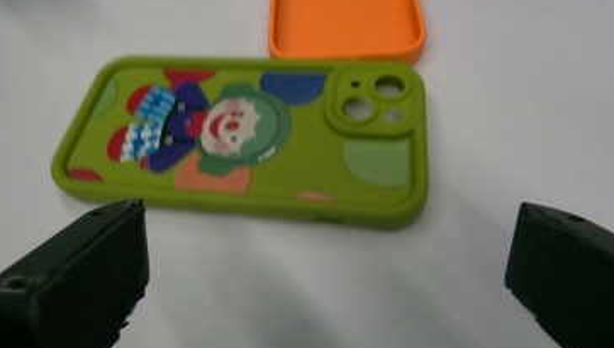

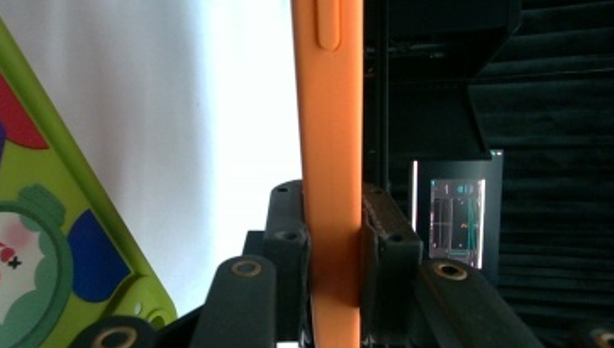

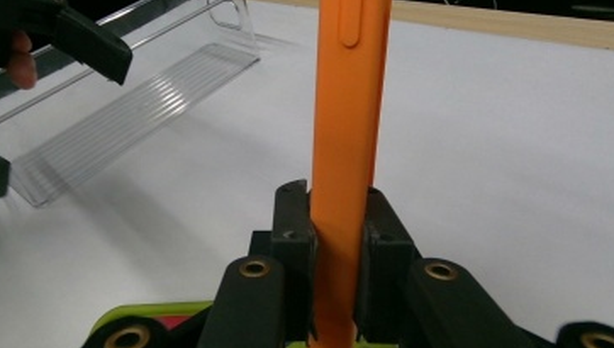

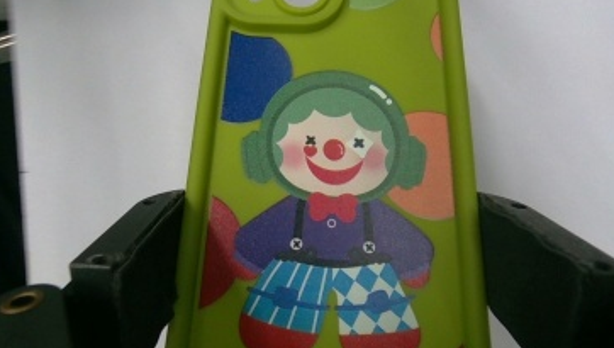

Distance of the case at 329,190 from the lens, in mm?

87

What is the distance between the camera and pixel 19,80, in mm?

209

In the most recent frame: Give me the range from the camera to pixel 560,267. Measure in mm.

63

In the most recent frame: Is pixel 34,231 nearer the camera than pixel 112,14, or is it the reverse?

pixel 34,231

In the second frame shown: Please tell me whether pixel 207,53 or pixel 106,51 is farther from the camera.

pixel 207,53

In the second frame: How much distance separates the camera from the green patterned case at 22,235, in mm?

85

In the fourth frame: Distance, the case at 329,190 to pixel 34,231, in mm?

169

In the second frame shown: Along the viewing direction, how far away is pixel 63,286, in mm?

97

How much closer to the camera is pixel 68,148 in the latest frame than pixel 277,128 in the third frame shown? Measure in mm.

106

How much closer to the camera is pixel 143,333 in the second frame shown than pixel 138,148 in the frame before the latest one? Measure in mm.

257

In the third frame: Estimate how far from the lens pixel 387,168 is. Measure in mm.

244

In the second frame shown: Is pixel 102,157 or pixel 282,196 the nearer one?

pixel 282,196

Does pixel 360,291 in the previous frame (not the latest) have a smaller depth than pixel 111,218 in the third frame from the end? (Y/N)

Y

